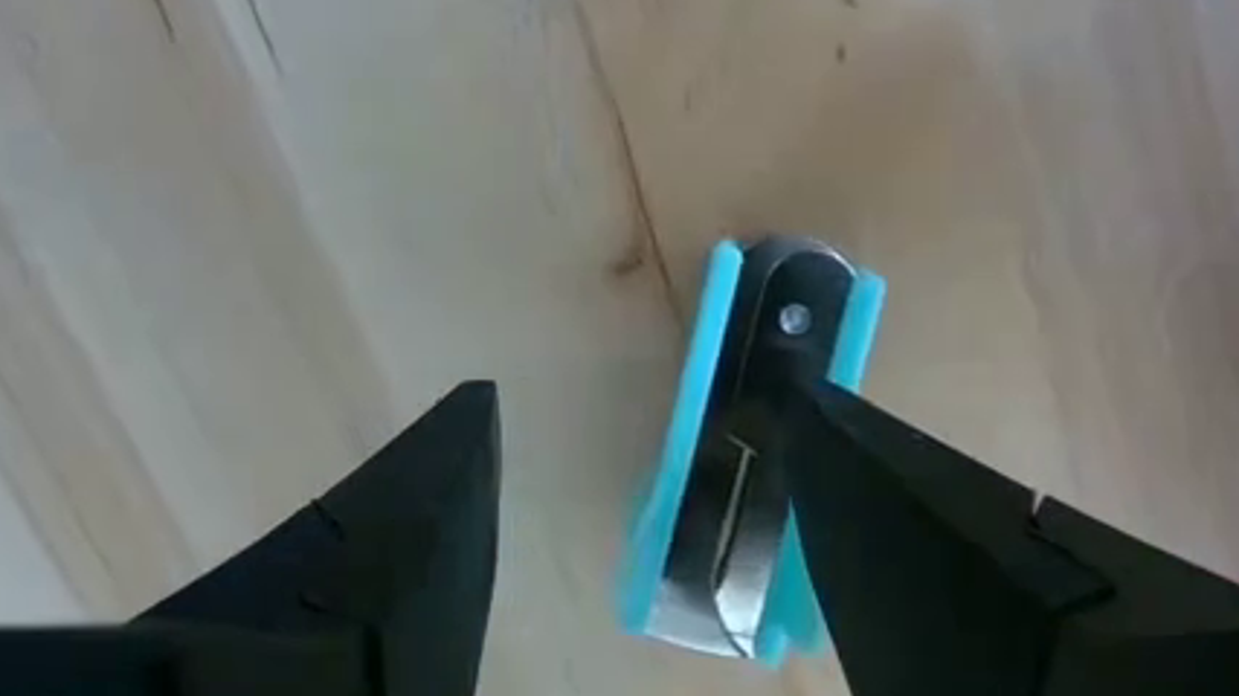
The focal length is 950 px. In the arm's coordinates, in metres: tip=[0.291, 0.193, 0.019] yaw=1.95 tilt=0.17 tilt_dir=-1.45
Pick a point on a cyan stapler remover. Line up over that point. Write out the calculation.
Cyan stapler remover: pixel (741, 477)
Going straight down, the gripper lands at: (673, 393)
Error right in the picture: about 0.009 m
Error up in the picture: about -0.011 m
Picture right, in the arm's axes = (cos(yaw), sin(yaw)) = (cos(1.95), sin(1.95)) = (-0.370, 0.929)
Picture up, in the arm's axes = (-sin(yaw), cos(yaw)) = (-0.929, -0.370)
Move = error right * picture right + error up * picture up = 0.009 * (-0.370, 0.929) + (-0.011) * (-0.929, -0.370) = (0.007, 0.012) m
Goal = tip + move = (0.291, 0.193) + (0.007, 0.012) = (0.298, 0.205) m
Distance to move = sqrt(0.007^2 + 0.012^2) = 0.014 m
Lined up before the move (within 0.02 m)? 0.014 < 0.02, so yes
